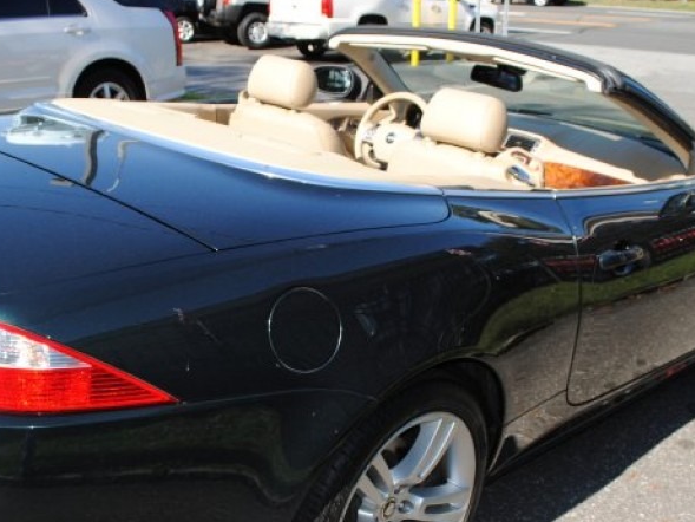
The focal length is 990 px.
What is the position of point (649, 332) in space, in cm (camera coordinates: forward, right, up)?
(333, 100, -24)

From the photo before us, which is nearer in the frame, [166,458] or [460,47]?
[166,458]

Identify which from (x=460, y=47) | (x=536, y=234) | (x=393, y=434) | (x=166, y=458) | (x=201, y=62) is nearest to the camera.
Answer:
(x=166, y=458)

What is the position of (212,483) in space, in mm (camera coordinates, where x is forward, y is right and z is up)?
(2041, -282, -466)

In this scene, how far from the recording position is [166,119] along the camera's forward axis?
313cm

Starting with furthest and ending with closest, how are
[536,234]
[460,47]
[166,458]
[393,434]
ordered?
[460,47], [536,234], [393,434], [166,458]

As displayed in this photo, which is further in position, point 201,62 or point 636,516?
point 201,62

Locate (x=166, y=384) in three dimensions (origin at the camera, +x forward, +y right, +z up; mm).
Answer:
(1957, -362, -247)

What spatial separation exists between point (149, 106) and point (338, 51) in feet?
3.30

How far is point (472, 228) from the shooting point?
8.76ft

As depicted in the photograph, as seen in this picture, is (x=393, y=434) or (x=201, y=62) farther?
(x=201, y=62)

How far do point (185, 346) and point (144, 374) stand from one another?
0.35ft

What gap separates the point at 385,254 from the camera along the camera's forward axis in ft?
7.85

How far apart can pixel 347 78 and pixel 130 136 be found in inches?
78.6

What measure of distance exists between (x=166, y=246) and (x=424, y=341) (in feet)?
2.20

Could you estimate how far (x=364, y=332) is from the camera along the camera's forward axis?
2262mm

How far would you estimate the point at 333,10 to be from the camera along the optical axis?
62.1 ft

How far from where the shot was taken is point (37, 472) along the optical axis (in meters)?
1.85

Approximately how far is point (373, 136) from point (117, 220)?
180 cm

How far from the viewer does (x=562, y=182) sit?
363 centimetres

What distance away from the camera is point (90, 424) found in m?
1.89

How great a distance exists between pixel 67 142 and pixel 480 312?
1256 millimetres

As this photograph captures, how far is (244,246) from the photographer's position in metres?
2.19
